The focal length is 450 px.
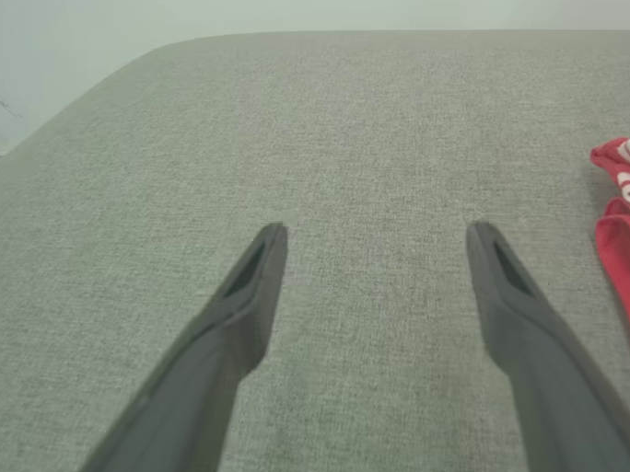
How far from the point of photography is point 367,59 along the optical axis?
0.344m

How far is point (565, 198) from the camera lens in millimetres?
196

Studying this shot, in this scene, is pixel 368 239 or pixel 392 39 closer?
pixel 368 239

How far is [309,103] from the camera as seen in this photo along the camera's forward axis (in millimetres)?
298

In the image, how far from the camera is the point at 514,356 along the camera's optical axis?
77 mm

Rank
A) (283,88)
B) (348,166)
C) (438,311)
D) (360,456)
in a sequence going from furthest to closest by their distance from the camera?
(283,88) → (348,166) → (438,311) → (360,456)

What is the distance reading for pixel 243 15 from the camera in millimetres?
615

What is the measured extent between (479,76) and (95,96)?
0.316 m

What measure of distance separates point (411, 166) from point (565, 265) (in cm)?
9.3

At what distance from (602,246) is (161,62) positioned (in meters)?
0.401

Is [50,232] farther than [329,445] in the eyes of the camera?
Yes

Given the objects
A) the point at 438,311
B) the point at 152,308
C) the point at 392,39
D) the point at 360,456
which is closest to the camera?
the point at 360,456

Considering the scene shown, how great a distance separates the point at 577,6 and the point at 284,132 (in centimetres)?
47.3

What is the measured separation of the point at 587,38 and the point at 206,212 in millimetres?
329

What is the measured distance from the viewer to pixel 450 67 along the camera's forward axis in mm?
313

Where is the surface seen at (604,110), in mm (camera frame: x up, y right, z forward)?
(74, 171, 239)

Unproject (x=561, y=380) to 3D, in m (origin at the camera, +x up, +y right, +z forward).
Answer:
(-0.022, 0.038, 0.064)

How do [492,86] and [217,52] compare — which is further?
[217,52]

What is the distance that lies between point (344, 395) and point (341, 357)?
14 millimetres

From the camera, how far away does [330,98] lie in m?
0.298

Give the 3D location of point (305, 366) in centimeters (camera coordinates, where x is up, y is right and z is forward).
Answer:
(-4.9, -0.3, 16.9)

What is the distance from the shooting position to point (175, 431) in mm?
66

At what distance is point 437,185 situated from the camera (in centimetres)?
21.6
